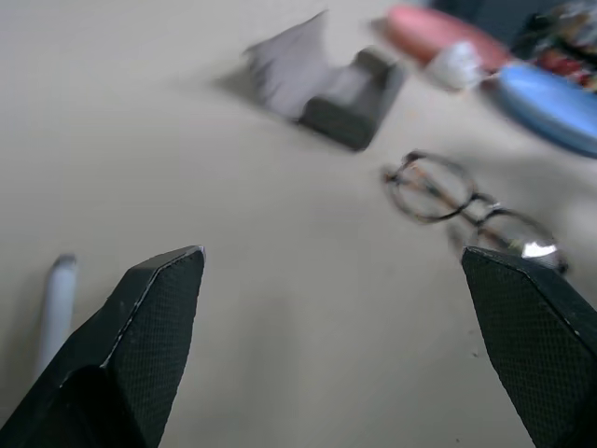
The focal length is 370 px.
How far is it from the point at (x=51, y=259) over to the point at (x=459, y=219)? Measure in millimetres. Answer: About 247 millimetres
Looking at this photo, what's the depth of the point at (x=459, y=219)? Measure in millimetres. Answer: About 265 millimetres
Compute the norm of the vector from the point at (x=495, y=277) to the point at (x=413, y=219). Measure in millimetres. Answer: About 169 millimetres
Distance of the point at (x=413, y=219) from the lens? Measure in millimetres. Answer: About 251 millimetres
